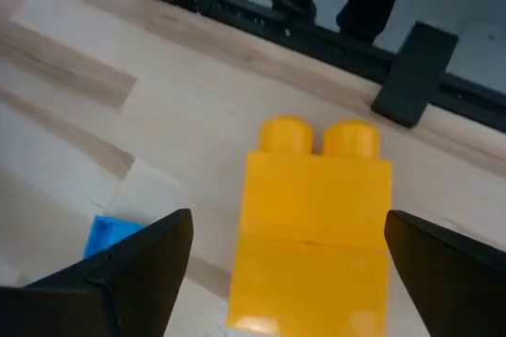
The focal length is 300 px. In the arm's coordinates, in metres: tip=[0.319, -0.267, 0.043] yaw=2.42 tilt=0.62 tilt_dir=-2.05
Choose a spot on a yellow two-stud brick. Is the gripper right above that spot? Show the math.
Yellow two-stud brick: at (312, 238)
Where the gripper would land: (298, 228)
Error right in the picture: about 0.006 m
Error up in the picture: about -0.004 m
Picture right, in the arm's axes = (cos(yaw), sin(yaw)) = (cos(2.42), sin(2.42)) = (-0.751, 0.661)
Picture up, in the arm's axes = (-sin(yaw), cos(yaw)) = (-0.661, -0.751)
Move = error right * picture right + error up * picture up = 0.006 * (-0.751, 0.661) + (-0.004) * (-0.661, -0.751) = (-0.002, 0.007) m
New position = tip + move = (0.319, -0.267) + (-0.002, 0.007) = (0.317, -0.260) m
Length of the move = sqrt((-0.002)^2 + 0.007^2) = 0.007 m
Lined up (within 0.02 m)? 0.007 < 0.02, so yes
